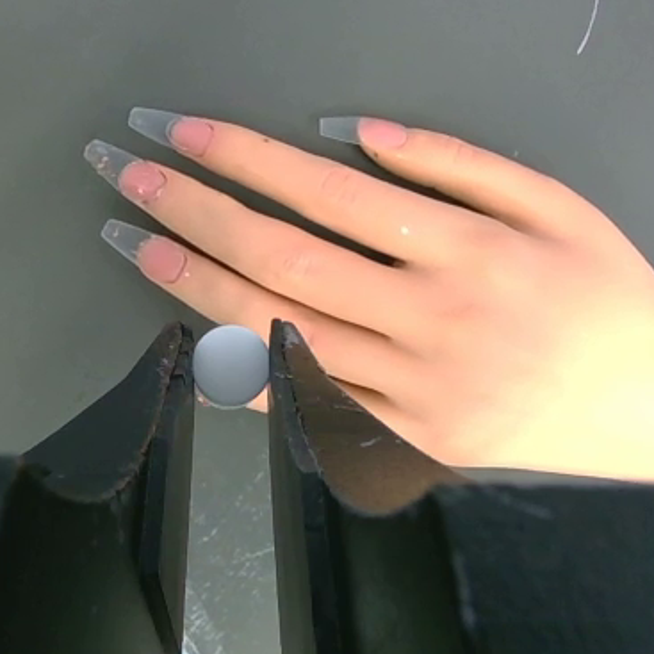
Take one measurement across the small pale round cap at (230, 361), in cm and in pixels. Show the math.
True span ≈ 1.6 cm
Opposite edges: (230, 325), (230, 407)
Apparent span = 407 - 325 = 82 px
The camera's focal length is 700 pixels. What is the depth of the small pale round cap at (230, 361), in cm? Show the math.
Distance from the camera = focal length × true span / apparent span = 700 × 1.6 / 82 = 13.7 cm
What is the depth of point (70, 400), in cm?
18.3
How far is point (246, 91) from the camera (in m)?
0.195
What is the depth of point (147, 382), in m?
0.108
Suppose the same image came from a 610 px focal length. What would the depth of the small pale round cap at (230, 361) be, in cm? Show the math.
Distance from the camera = focal length × true span / apparent span = 610 × 1.6 / 82 = 11.9 cm
